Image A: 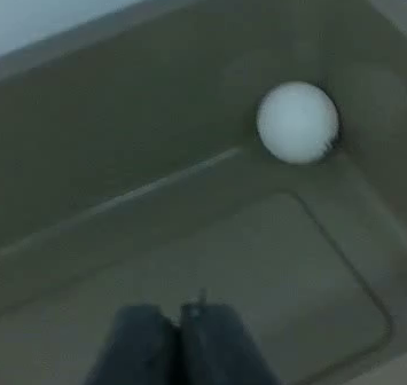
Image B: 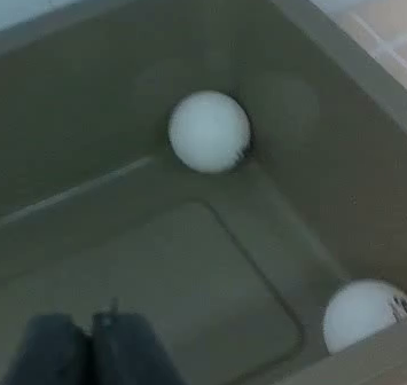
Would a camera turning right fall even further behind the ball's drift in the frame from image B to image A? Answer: No
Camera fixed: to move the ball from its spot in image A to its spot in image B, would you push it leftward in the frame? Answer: Yes
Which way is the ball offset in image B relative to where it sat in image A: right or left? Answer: Left
